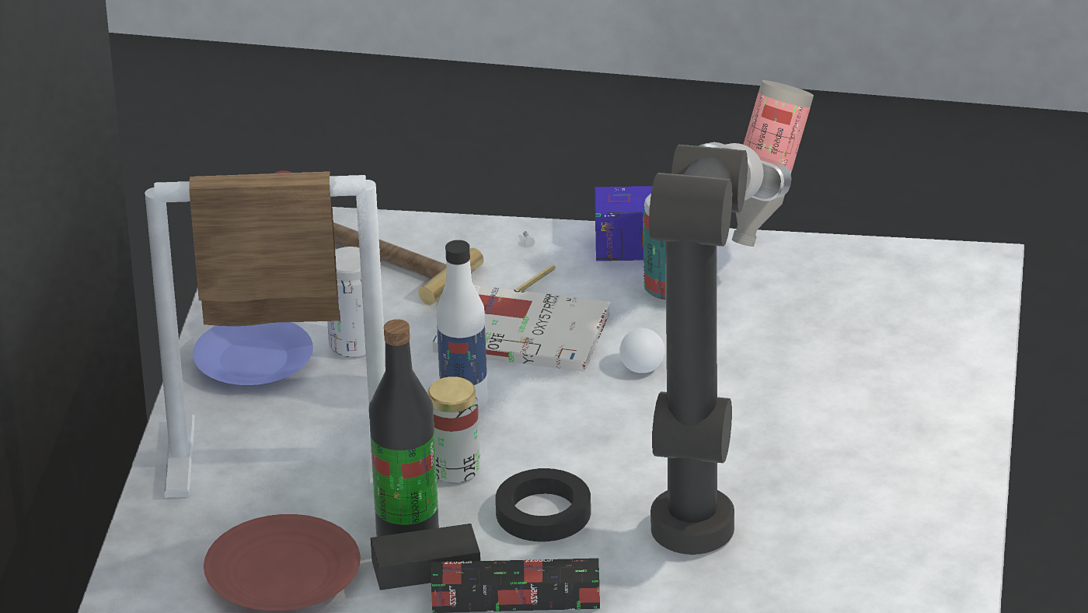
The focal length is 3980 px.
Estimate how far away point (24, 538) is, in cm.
501.4
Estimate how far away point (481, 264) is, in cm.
526.2
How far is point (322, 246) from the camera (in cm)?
474.2
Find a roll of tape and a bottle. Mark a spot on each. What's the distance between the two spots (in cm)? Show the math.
Roll of tape: pixel (542, 523), depth: about 476.7 cm
Bottle: pixel (462, 324), depth: about 492.3 cm
Gap in the image plane: about 25.9 cm
Depth gap = 492.3 - 476.7 = 15.6 cm
Straight-line distance = sqrt(gap in the image plane^2 + depth gap^2) = sqrt(25.9^2 + 15.6^2) = 30.2 cm
